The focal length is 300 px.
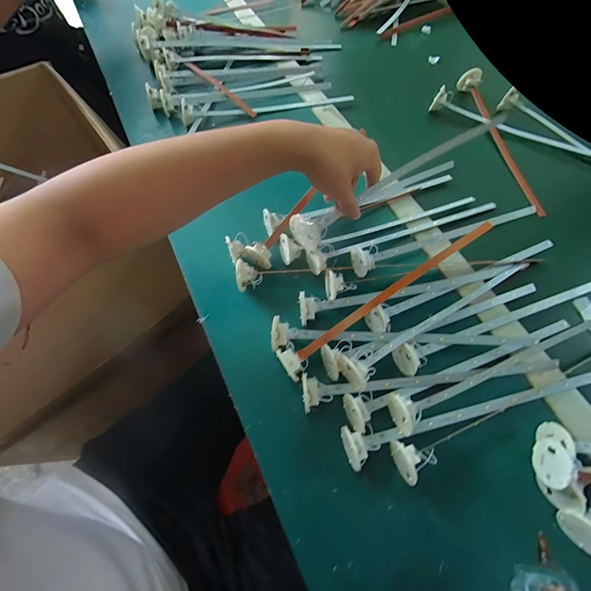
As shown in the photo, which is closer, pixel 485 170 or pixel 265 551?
pixel 265 551

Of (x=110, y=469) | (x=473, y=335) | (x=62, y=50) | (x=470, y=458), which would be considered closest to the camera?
(x=470, y=458)

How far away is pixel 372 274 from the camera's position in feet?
1.227

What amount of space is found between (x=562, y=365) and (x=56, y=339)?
2.243ft

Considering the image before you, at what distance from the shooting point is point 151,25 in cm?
58.7

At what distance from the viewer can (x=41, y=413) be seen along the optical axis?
0.647 meters

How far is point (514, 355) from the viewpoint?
1.117ft

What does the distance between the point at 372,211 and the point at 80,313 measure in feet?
1.542

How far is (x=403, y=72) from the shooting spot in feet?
2.024

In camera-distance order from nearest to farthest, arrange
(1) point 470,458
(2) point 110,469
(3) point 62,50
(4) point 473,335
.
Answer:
(1) point 470,458, (4) point 473,335, (2) point 110,469, (3) point 62,50

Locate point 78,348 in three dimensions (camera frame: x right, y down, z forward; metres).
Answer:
(-0.357, 0.087, 0.501)

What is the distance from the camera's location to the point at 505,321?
0.365 metres

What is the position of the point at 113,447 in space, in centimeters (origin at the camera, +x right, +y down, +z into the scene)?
(-29.0, 24.3, 48.5)

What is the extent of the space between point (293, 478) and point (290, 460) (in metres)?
0.017

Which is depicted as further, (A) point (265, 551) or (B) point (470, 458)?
(A) point (265, 551)

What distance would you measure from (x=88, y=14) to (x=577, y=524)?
116.5 cm

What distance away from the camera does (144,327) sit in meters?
0.556

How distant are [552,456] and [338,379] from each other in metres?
0.199

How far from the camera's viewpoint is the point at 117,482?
455 mm

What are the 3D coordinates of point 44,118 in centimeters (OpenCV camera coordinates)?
(-55.8, -39.4, 67.7)

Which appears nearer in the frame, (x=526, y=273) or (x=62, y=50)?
(x=526, y=273)

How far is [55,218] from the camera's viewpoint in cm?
22.7

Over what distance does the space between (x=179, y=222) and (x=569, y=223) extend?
0.538 meters
